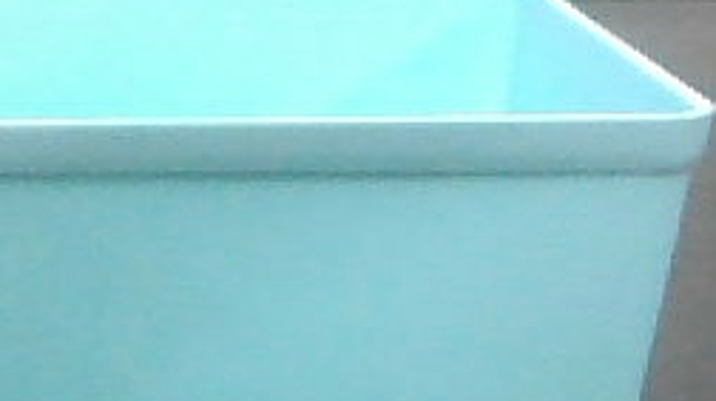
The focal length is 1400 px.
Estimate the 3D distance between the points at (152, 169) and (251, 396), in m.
0.070
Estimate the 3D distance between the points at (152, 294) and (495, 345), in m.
0.093
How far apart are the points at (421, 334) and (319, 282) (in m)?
0.031
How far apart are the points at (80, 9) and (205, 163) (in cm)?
24.2
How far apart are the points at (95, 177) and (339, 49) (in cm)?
24.4
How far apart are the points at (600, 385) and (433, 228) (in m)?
0.065
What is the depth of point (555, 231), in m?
0.359
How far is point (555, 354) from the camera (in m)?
0.373
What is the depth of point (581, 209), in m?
0.356
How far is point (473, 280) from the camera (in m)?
0.366
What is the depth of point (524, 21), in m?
0.560
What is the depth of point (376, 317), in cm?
37.2
